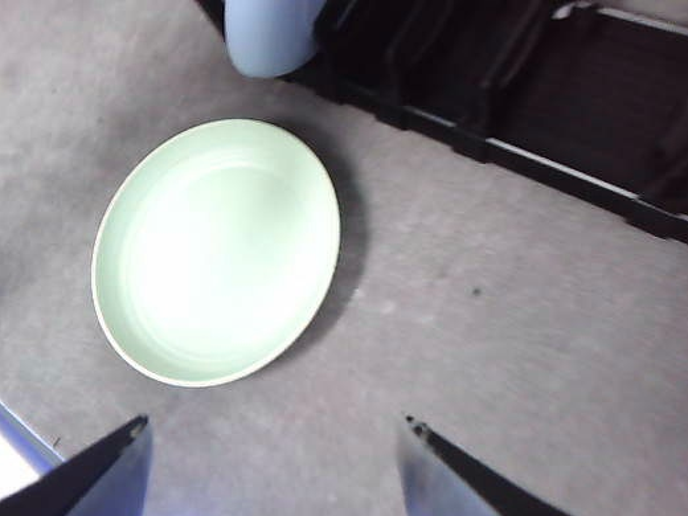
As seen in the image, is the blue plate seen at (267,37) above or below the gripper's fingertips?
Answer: above
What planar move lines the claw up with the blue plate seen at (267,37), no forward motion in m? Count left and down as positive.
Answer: [0.010, -0.100]
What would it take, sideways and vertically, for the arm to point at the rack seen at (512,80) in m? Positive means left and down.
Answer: [-0.144, -0.074]
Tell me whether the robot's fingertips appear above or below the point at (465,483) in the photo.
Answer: above
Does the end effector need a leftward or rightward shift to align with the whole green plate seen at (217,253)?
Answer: left
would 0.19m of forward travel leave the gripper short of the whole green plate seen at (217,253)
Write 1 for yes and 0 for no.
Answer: 1
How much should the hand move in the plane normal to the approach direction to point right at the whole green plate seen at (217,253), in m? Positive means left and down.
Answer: [0.049, 0.046]
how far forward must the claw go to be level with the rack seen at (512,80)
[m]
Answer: 0.289
